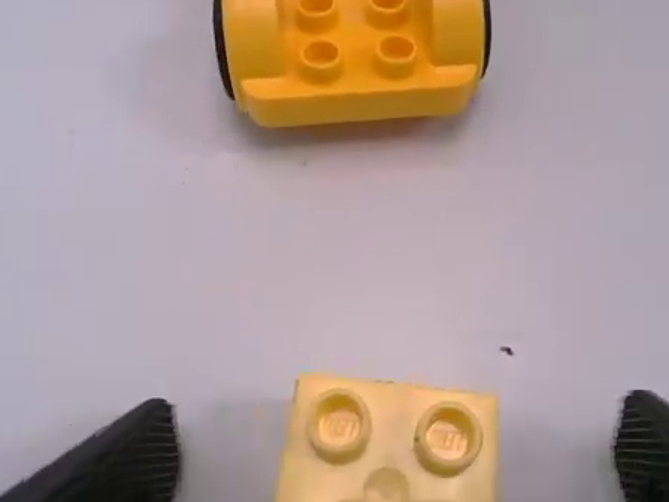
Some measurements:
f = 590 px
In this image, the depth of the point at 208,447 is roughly 110 mm.
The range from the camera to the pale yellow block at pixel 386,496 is 82 mm.
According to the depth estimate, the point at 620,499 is 101 mm from the camera.
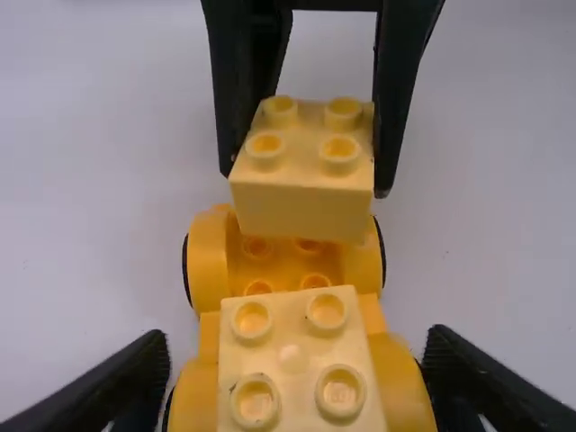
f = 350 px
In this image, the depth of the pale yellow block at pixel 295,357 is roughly 72 mm.
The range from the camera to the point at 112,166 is 171 mm.
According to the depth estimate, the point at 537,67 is 218 mm from the camera.
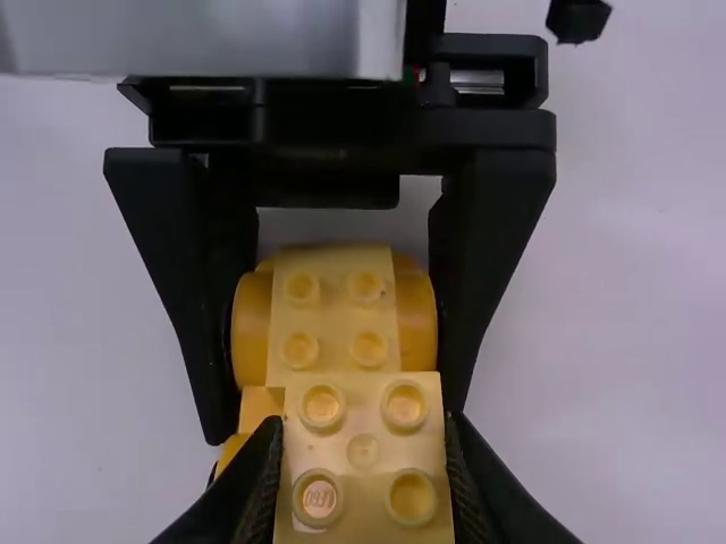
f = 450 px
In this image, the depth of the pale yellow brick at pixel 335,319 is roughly 106 mm.
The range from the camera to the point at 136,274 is 163 mm.
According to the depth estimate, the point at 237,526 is 62 mm from the camera.
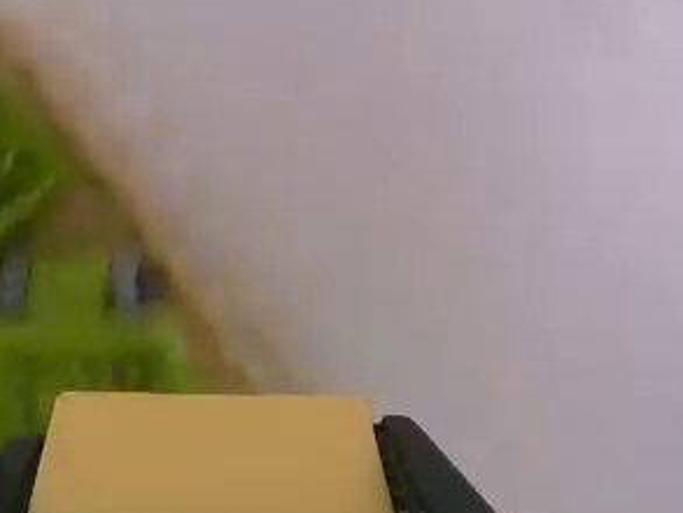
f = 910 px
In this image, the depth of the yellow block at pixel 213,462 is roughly 86 mm.
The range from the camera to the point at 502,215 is 211 mm.
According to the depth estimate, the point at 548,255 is 212 mm from the camera.
